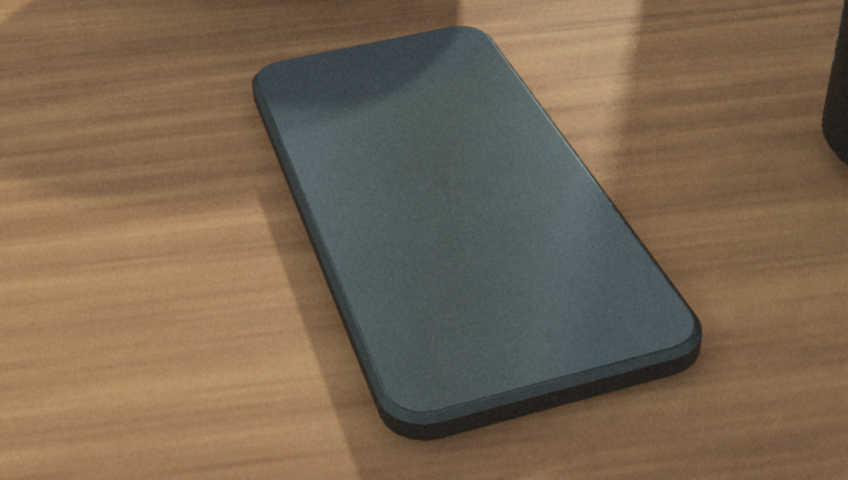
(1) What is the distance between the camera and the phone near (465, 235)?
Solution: 30.1 cm
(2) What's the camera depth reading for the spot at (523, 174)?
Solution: 31.9 cm
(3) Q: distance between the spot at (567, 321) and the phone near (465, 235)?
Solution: 3.9 cm
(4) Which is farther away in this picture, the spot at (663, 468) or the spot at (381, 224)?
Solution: The spot at (381, 224)
